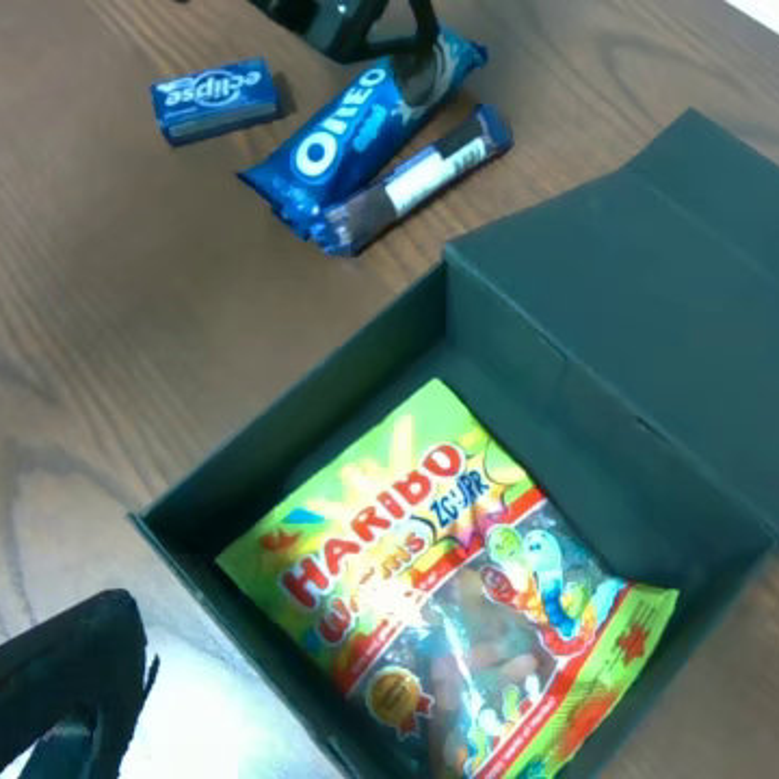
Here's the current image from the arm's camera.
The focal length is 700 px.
### Going by the picture from the wrist, should the gripper shift up or shift down to point at the small blue Eclipse gum packet at (x=213, y=100)?
up

### Before grasping the blue Oreo packet at (x=347, y=141), what lateral and vertical alignment move is needed, in millimeters?
left: 78mm, then up: 31mm

### Looking at this photo, what's the depth of the small blue Eclipse gum packet at (x=213, y=100), in millimeters?
~445mm

### Is the small blue Eclipse gum packet at (x=213, y=100) on the gripper's right or left side?
left

### Would the blue Oreo packet at (x=347, y=141) remain out ahead of the end effector after it moves 700mm forward?
no

